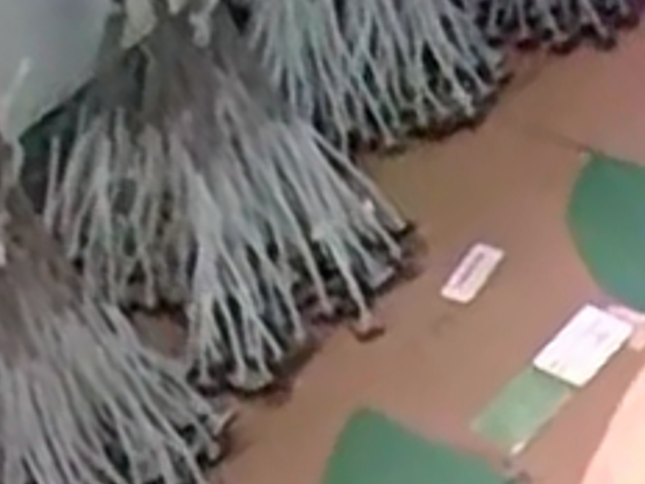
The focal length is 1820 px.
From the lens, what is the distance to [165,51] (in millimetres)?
1820

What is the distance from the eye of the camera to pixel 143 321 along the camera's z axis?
191.8 cm

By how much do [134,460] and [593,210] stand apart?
0.50 metres

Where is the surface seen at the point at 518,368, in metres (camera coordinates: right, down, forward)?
(0.196, 0.127, 1.815)

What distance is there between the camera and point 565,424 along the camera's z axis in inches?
68.47

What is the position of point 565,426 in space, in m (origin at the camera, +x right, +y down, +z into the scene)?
(0.233, 0.177, 1.738)

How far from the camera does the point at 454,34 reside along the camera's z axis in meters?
2.07

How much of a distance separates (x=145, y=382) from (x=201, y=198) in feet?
0.62

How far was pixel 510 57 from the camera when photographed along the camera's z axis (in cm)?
209.6

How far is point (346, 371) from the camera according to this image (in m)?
1.82

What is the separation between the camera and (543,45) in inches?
83.10

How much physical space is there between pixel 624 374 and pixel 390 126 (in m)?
0.41

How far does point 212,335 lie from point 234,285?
2.84 inches

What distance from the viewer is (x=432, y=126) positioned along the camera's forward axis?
2.05m

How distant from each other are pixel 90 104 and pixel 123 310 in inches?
9.57

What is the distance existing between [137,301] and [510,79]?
0.51 metres

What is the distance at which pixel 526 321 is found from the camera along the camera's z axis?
187.2 centimetres

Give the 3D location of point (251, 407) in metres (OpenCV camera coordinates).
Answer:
(-0.068, 0.161, 1.794)
